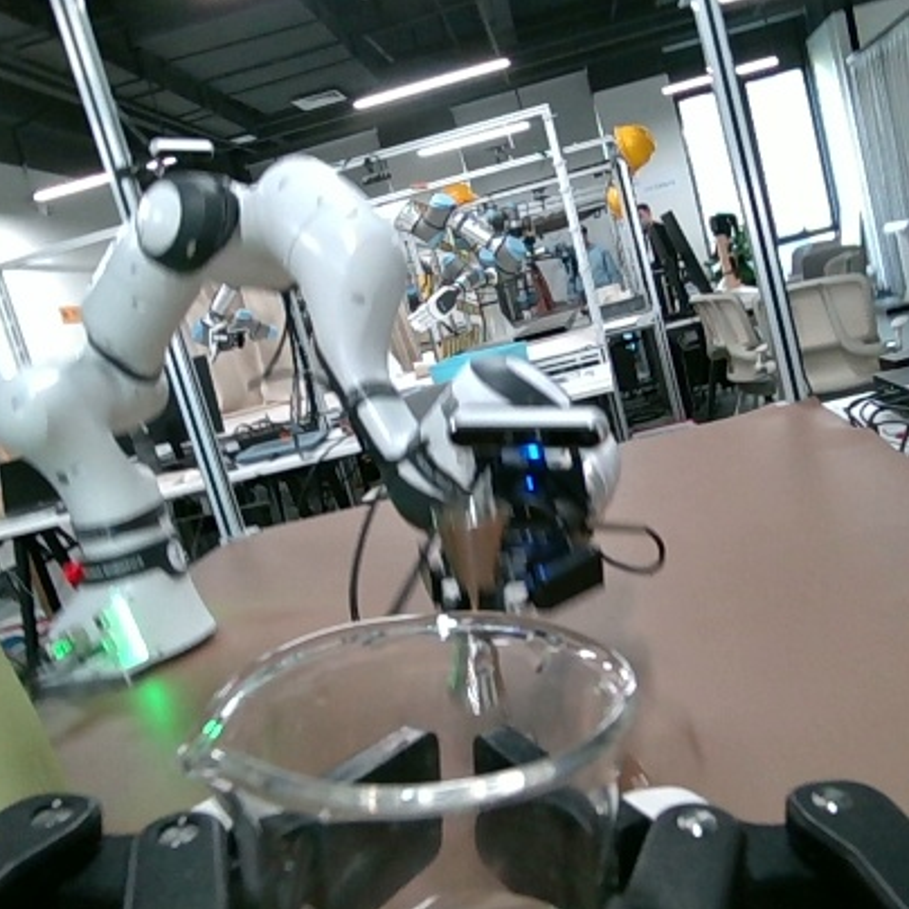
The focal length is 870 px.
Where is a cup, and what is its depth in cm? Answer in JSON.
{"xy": [367, 856], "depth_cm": 10.4}
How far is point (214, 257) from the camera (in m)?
0.924
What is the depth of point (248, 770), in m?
0.106
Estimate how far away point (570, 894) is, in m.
0.093
